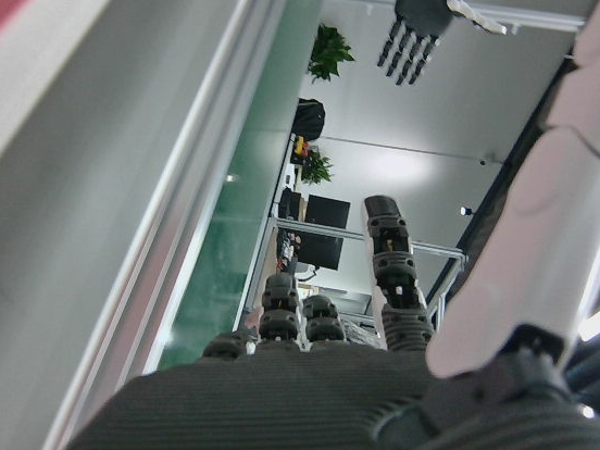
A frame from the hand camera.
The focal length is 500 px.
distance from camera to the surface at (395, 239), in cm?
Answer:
Approximately 23 cm
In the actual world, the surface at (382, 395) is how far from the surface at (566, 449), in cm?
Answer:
Approximately 3 cm
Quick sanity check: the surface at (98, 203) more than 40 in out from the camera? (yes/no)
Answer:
No
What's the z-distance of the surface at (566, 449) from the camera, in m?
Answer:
Approximately 0.07 m
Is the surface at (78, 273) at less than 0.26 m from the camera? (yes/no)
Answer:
No
